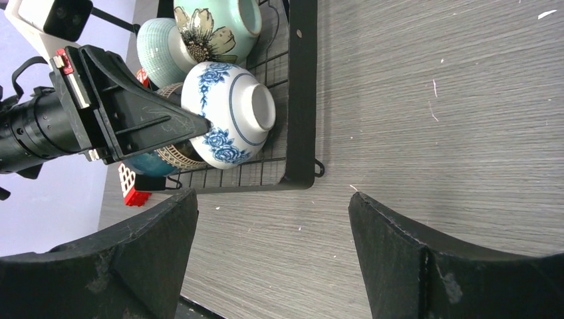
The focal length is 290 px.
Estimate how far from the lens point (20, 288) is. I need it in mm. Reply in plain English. 50mm, roughly.
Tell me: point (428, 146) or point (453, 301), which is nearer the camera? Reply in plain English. Going with point (453, 301).
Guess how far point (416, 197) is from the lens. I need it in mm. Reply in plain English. Estimated at 244mm.
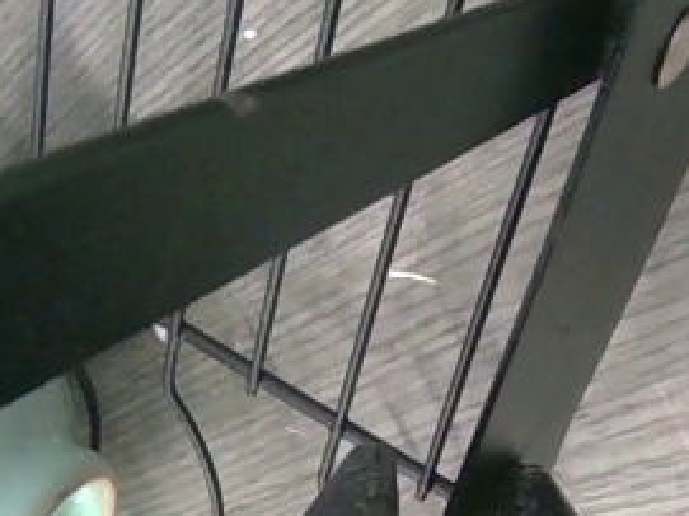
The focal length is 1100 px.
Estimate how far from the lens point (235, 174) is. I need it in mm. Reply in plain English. 88mm, roughly.
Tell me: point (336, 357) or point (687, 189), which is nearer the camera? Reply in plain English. Going with point (687, 189).
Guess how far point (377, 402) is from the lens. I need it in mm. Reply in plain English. Estimated at 211mm.
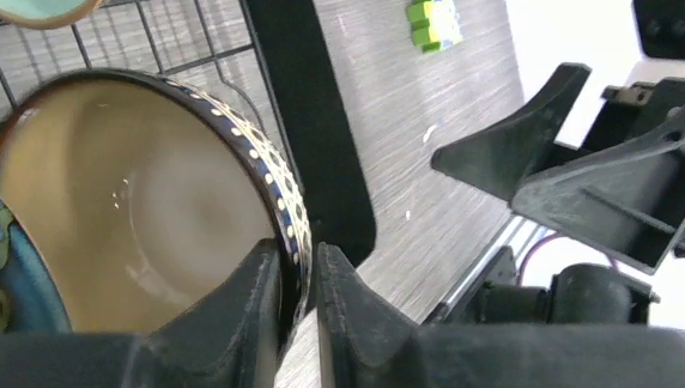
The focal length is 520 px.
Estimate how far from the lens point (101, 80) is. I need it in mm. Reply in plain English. 138mm, roughly.
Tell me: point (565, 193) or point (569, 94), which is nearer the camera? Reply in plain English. Going with point (565, 193).
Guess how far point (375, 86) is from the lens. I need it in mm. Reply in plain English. Estimated at 431mm.
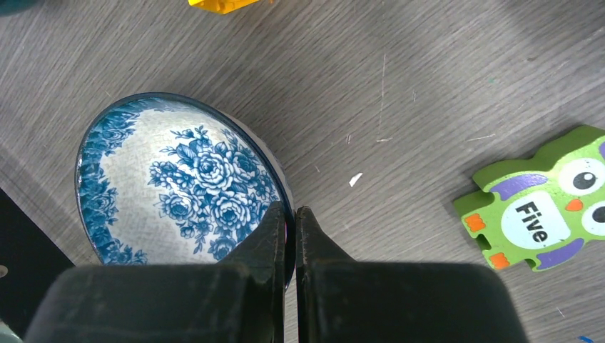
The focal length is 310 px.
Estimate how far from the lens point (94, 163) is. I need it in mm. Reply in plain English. 155mm, roughly.
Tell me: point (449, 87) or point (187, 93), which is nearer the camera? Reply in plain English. Going with point (449, 87).
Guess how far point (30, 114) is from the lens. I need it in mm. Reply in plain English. Estimated at 212mm.
